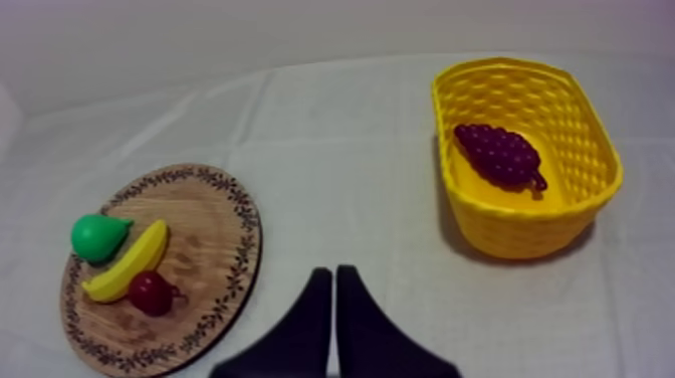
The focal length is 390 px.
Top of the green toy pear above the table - 56mm
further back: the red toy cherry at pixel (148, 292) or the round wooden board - the round wooden board
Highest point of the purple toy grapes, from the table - 50mm
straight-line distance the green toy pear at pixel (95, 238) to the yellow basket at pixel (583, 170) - 590mm
